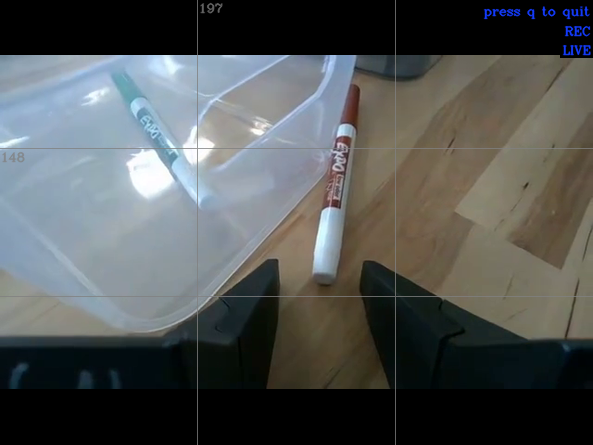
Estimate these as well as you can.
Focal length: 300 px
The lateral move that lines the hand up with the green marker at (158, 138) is 7.6 centimeters to the left.
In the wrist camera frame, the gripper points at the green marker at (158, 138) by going up.
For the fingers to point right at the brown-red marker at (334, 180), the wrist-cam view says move up.
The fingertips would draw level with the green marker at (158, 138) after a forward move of 4.9 centimeters.
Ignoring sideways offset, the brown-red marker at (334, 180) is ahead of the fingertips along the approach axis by 3.3 centimeters.
